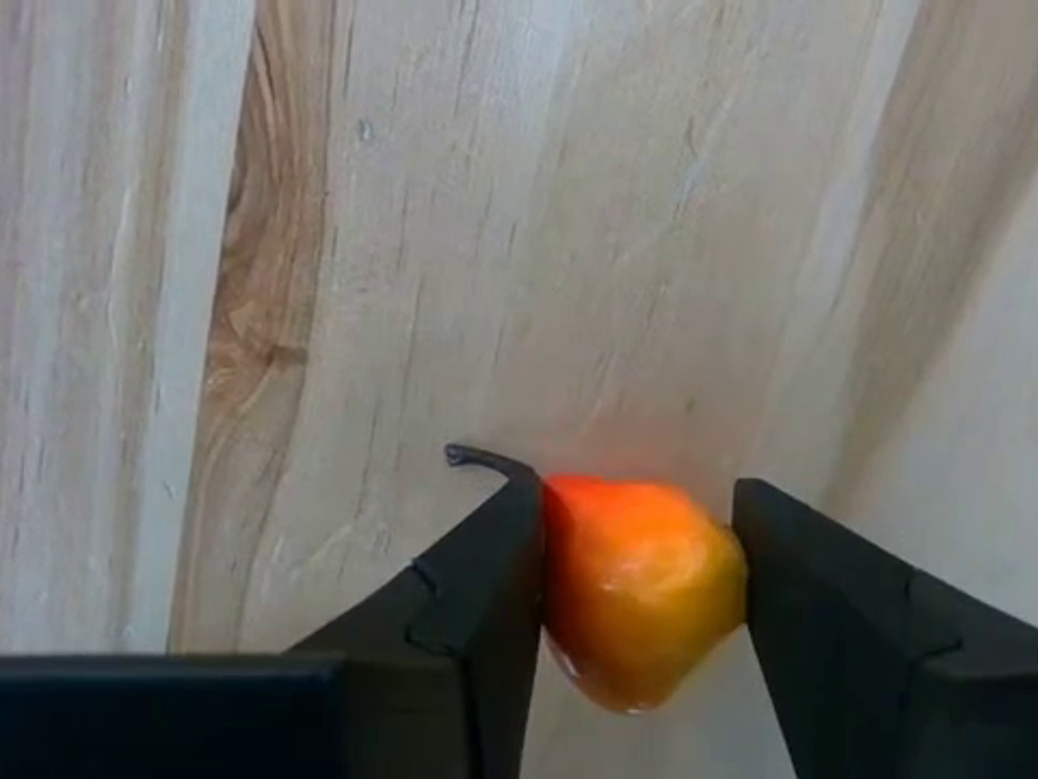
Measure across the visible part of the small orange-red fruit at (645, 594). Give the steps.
Real span ≈ 3.1 cm
Opposite edges: (644, 482), (648, 709)
Apparent span = √((648 − 644)² + (709 − 482)²) = 227 px
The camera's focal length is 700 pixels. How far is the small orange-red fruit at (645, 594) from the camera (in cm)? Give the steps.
Distance from the camera = focal length × real span ÷ apparent span = 700 × 3.1 ÷ 227 = 9.6 cm
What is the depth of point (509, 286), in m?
0.11
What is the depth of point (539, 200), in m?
0.11
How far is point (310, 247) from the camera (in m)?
0.11
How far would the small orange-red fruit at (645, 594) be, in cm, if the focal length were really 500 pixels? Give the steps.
Distance from the camera = focal length × real span ÷ apparent span = 500 × 3.1 ÷ 227 = 6.8 cm
